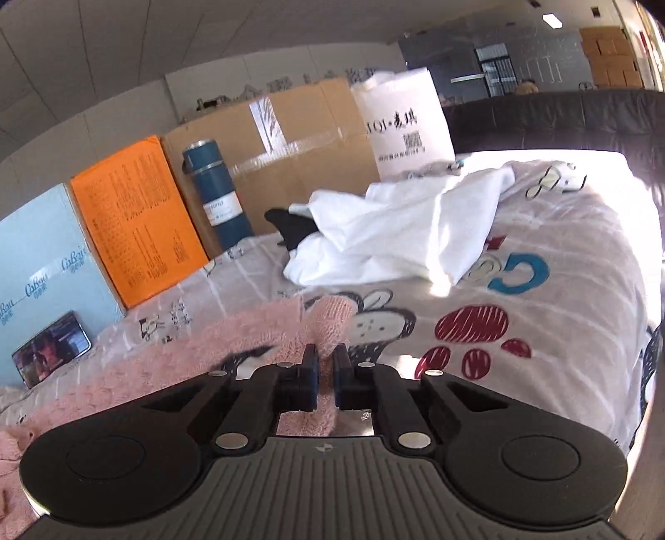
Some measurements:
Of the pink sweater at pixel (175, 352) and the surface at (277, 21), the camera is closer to the pink sweater at pixel (175, 352).
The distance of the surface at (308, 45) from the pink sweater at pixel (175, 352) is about 5.327 meters.
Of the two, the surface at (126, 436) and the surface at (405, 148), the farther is the surface at (405, 148).
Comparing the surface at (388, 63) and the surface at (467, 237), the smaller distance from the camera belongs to the surface at (467, 237).
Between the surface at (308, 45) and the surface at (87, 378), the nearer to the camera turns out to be the surface at (87, 378).
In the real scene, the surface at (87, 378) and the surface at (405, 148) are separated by 0.822 meters, point to point.
